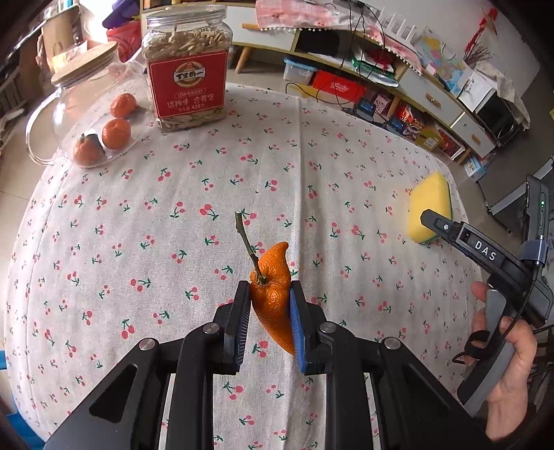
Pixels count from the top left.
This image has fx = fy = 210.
The distance between the lens and the surface at (346,284) is 187 mm.
From the surface at (299,374) to the surface at (125,130) it is 303 mm.
In the real scene, the surface at (269,176) and the surface at (215,261) are separated by 101 mm, point to point.
Between the surface at (269,176) and the surface at (299,374), the one closer to the camera is the surface at (299,374).
The camera sees the surface at (419,264) at a depth of 215 mm.
